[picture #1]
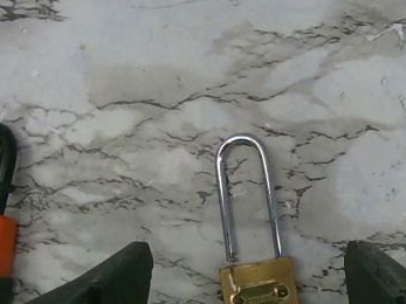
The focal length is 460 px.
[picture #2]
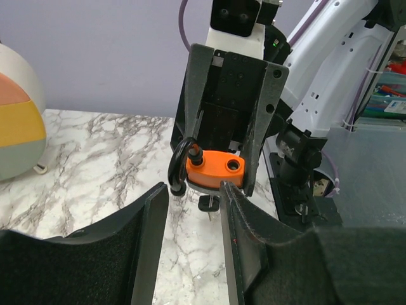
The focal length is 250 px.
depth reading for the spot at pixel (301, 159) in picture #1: 0.192 meters
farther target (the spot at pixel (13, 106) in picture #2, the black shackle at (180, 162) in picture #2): the spot at pixel (13, 106) in picture #2
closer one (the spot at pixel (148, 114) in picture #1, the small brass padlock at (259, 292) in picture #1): the small brass padlock at (259, 292) in picture #1
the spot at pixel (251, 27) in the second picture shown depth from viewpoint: 0.226 meters
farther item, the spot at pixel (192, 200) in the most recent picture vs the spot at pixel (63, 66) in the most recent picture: the spot at pixel (63, 66) in the most recent picture
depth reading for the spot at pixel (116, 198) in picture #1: 0.209 meters
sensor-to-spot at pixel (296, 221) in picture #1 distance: 0.189 meters
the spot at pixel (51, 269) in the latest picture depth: 0.042 meters
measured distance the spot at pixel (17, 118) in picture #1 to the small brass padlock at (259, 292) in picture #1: 0.137 meters
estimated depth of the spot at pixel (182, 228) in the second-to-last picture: 0.200 meters
